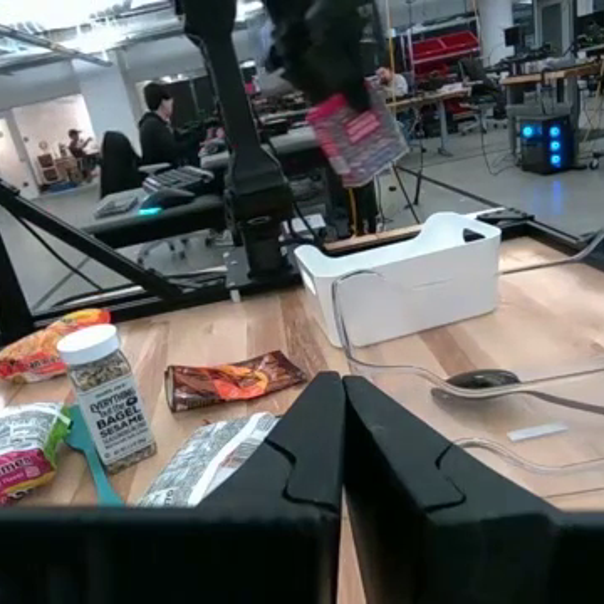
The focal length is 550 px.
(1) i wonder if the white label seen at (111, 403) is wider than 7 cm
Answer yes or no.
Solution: no
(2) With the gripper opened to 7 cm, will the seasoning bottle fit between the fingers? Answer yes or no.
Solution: yes
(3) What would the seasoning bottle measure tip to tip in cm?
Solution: about 11.3 cm
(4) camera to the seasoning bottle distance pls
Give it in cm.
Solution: about 39.8 cm
